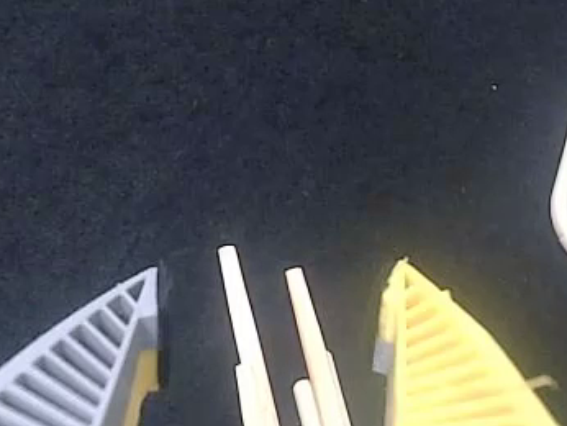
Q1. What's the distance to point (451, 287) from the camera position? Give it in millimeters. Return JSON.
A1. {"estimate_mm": 206}

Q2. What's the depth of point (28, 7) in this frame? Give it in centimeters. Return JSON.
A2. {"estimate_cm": 21.9}

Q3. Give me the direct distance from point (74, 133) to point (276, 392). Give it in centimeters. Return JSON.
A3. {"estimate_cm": 8.9}

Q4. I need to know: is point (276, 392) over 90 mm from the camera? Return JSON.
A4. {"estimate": true}

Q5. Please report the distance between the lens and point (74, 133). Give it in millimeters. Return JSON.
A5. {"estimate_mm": 204}

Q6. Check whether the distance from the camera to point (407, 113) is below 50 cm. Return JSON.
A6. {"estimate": true}

